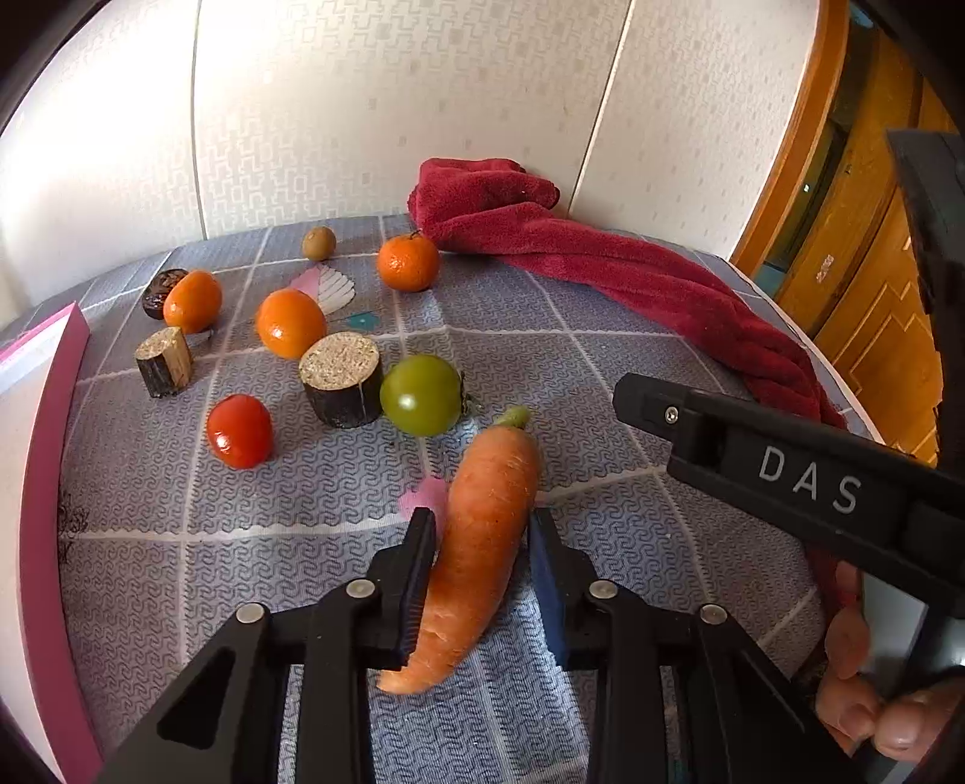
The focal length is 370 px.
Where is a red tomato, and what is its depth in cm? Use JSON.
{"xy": [239, 423], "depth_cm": 11.8}
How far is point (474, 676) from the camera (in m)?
0.098
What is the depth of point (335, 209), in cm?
29.1
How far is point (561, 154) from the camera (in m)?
0.308
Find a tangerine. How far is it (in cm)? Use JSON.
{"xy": [289, 319], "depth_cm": 15.2}
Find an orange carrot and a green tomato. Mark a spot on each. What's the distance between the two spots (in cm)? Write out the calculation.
Orange carrot: at (497, 477), depth ~ 11.0 cm
Green tomato: at (420, 393), depth ~ 13.6 cm
Gap across the image ~ 3.9 cm
Depth gap = 13.6 - 11.0 = 2.6 cm
Straight-line distance = sqrt(gap across the image**2 + depth gap**2) = sqrt(3.9**2 + 2.6**2) = 4.7 cm
